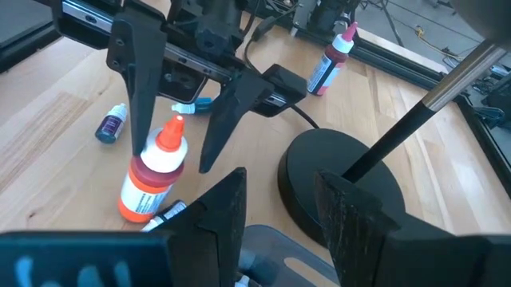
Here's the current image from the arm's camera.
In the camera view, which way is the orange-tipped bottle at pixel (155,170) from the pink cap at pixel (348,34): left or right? left
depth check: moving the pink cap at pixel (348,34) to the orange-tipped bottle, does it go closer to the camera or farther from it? closer
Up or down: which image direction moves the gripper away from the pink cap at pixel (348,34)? down
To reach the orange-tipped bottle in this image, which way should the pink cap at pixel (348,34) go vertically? down
